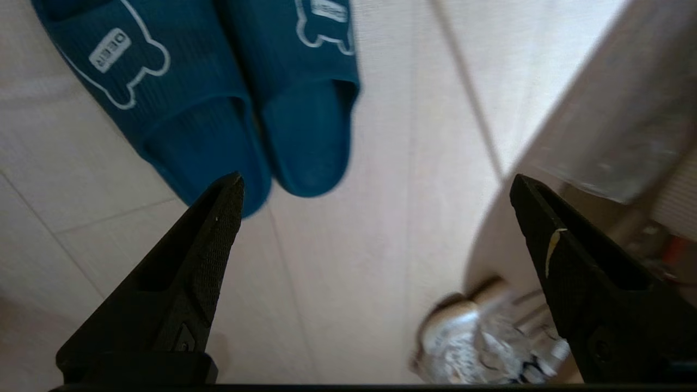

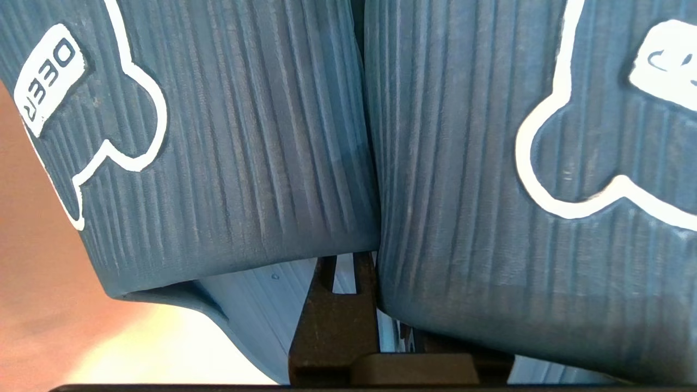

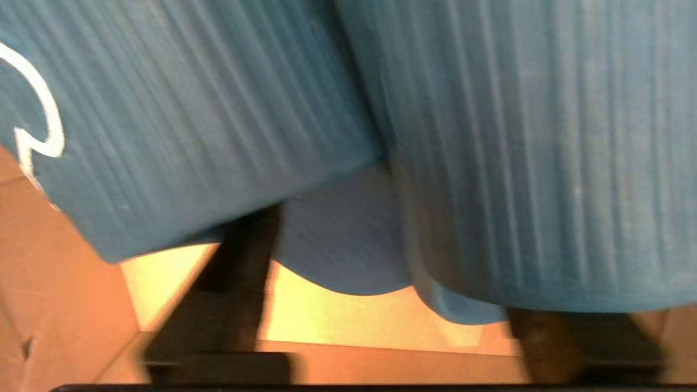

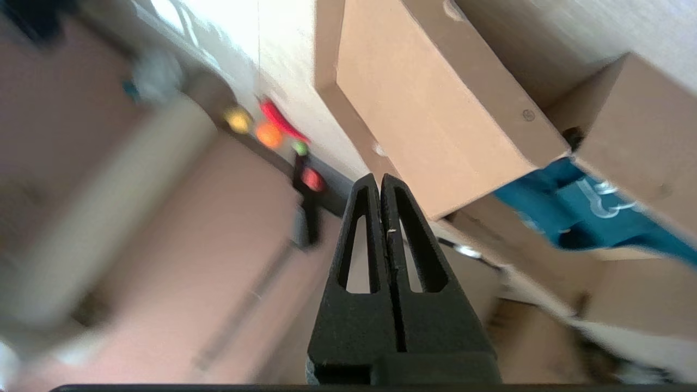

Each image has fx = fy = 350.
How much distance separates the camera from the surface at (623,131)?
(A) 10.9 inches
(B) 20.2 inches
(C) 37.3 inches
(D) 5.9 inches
A
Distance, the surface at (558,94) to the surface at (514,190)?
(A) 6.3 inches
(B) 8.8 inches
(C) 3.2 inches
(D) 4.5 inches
A
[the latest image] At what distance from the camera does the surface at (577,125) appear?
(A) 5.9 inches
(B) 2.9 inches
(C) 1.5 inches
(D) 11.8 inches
D
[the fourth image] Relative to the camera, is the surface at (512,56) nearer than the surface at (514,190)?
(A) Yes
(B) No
A
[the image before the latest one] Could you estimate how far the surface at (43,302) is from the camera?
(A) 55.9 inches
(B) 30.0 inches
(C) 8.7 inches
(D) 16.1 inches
C
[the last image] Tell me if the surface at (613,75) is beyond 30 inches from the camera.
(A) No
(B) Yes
A
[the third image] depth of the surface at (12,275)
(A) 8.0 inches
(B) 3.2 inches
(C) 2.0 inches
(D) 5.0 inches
A
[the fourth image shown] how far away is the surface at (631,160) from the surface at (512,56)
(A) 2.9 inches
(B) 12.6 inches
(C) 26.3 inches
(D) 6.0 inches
D
